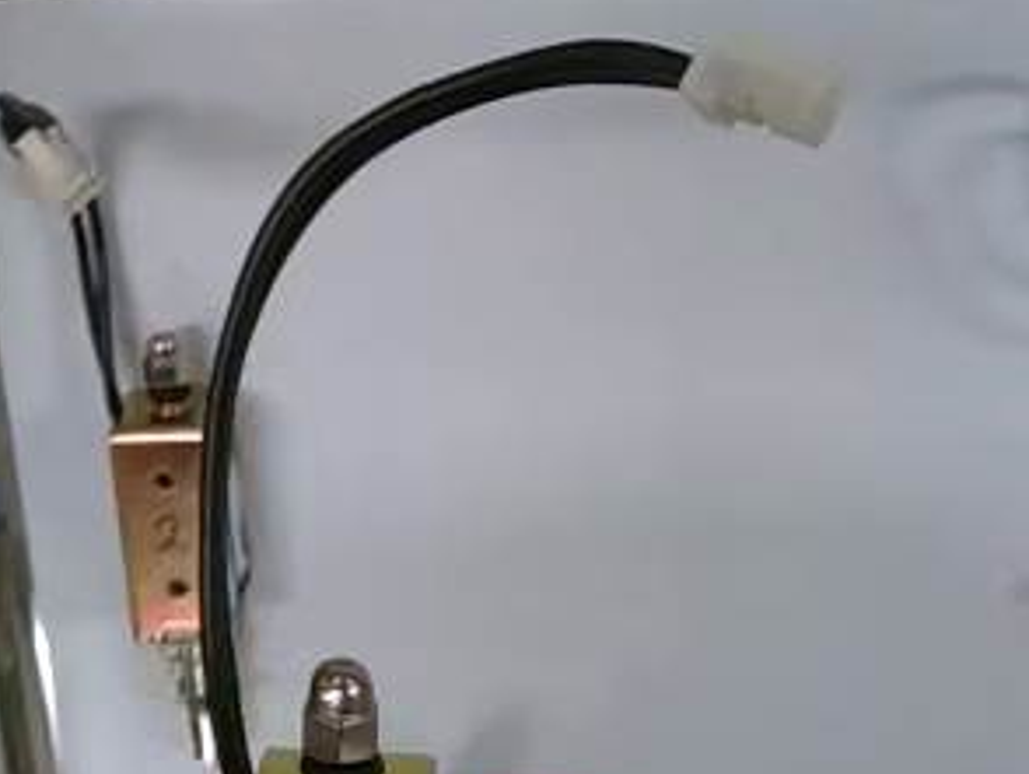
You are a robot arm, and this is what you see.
estimated depth of the white plug located at (799, 103) (inches) ... 7.2
the white plug located at (799, 103) longest visible dimension (inches) ... 0.8
